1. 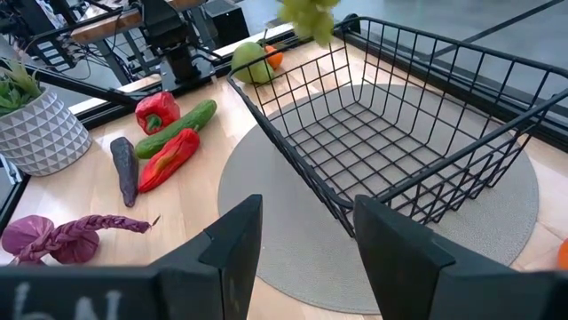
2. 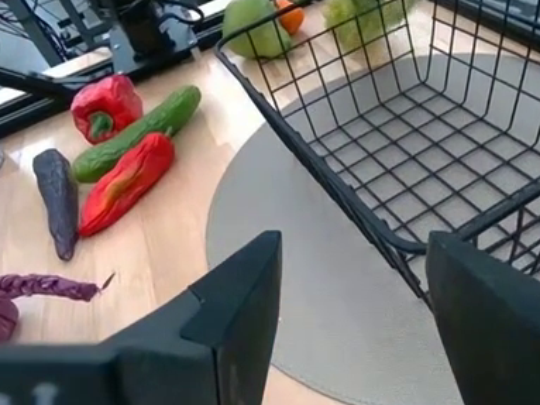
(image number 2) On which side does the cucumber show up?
Left.
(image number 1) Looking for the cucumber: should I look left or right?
Left.
